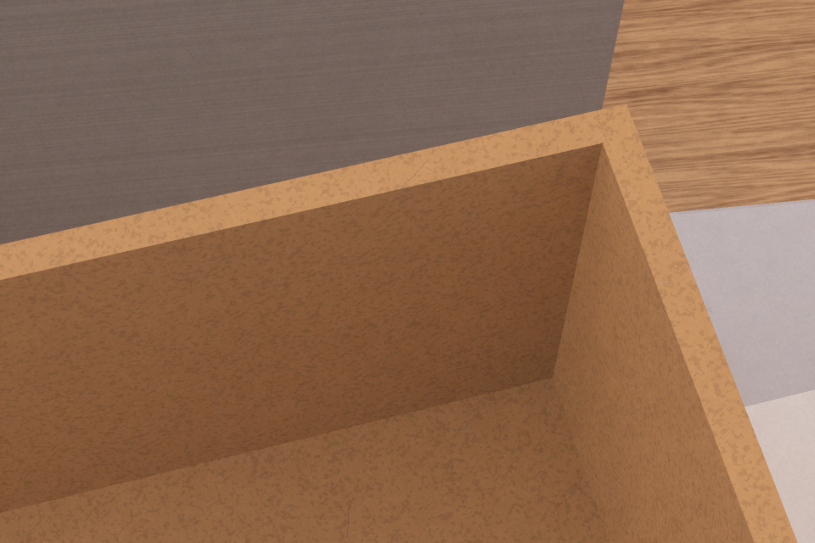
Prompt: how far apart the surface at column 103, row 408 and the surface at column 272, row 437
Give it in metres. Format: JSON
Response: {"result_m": 0.056}

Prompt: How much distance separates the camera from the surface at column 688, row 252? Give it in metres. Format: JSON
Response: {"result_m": 0.547}

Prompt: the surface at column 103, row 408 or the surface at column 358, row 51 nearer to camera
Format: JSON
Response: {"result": "surface at column 103, row 408"}

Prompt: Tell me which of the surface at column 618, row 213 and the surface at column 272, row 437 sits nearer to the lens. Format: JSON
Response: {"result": "surface at column 618, row 213"}

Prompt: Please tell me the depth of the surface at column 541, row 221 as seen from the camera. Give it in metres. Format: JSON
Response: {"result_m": 0.445}

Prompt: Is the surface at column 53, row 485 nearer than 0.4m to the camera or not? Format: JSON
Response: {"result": false}

